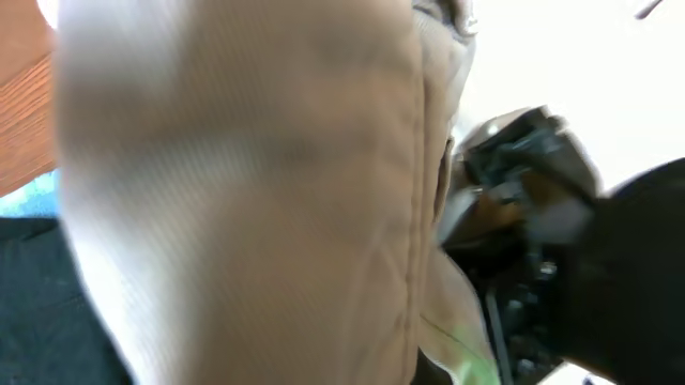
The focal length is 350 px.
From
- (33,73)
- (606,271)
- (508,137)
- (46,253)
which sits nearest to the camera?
(606,271)

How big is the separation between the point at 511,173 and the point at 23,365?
398 mm

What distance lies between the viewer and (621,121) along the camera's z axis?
8.95 inches

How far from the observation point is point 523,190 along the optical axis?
150mm

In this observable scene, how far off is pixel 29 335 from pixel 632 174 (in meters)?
0.488

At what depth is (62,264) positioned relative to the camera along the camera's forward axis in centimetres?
31.8

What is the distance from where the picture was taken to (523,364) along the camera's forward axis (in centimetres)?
16.6

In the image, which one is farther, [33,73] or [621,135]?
[33,73]

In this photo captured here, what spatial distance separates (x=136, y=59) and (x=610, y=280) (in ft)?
0.416

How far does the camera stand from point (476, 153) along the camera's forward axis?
0.167 metres

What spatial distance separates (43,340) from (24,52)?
0.313 metres

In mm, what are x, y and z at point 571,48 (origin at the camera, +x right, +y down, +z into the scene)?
(152, -97, 230)

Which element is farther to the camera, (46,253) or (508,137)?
(46,253)

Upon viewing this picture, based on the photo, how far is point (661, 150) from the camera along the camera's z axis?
0.223 metres

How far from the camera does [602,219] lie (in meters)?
0.098

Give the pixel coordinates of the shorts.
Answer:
[247, 193]

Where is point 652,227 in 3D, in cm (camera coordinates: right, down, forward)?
(7.5, 0.8, 8.4)

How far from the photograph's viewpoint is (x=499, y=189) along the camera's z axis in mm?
163
